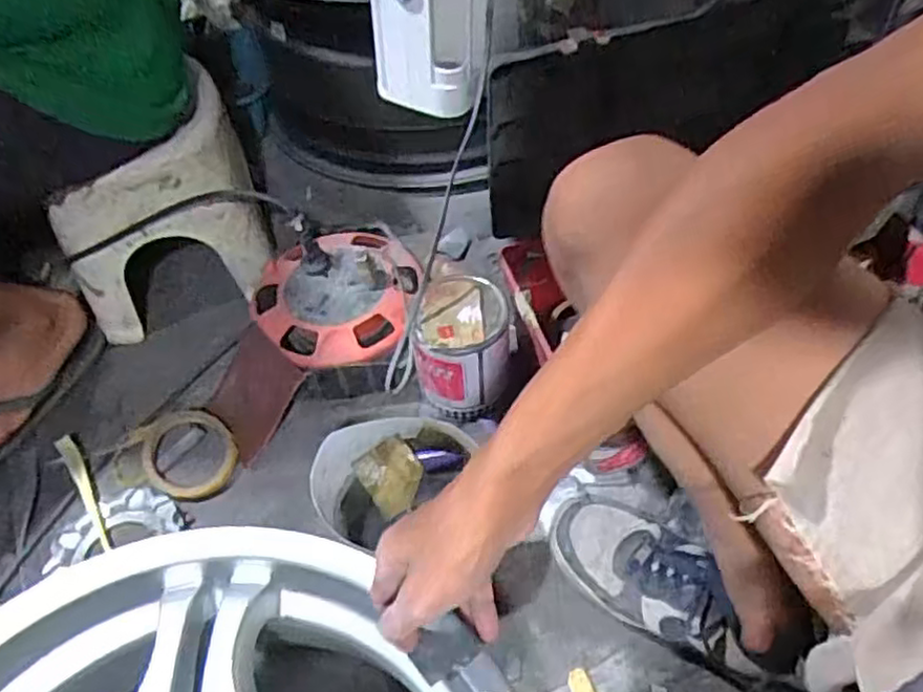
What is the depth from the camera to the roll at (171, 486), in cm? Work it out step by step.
Edges: (142, 455), (239, 455)
True size across the view: about 10.4 cm
Apparent size = 239 - 142 = 97 px
Focal length: about 730 px
Depth = focal length * true size / apparent size = 730 * 10.4 / 97 = 78.3 cm
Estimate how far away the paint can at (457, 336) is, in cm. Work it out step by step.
Edges: (461, 272), (461, 418)
True size across the view: about 15.6 cm
Apparent size = 418 - 272 = 146 px
Depth = focal length * true size / apparent size = 730 * 15.6 / 146 = 78.0 cm
